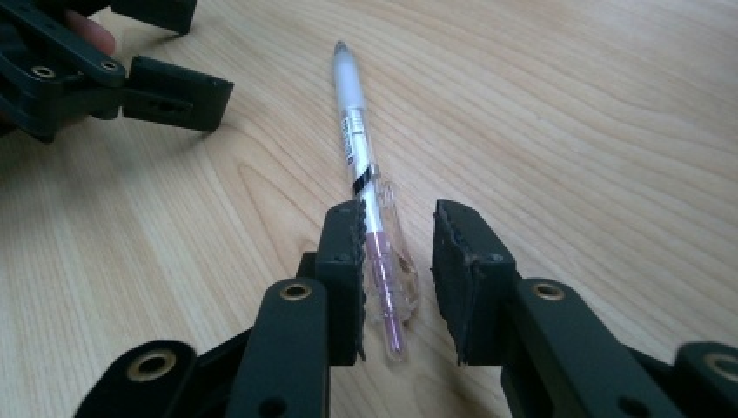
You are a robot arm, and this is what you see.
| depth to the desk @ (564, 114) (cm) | 14.5 |
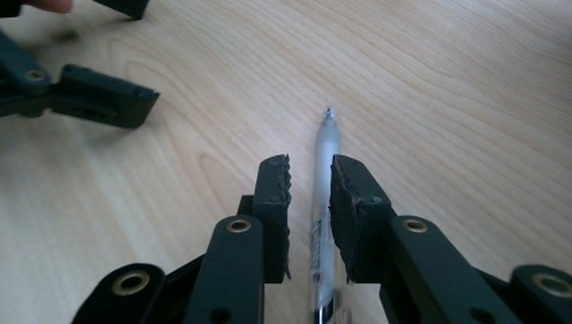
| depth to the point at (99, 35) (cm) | 19.5 |
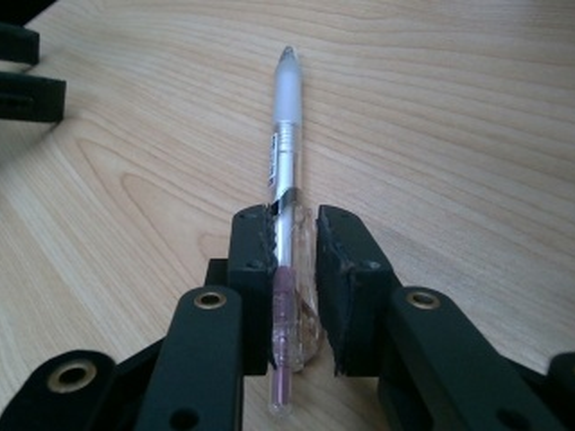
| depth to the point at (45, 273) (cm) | 15.1 |
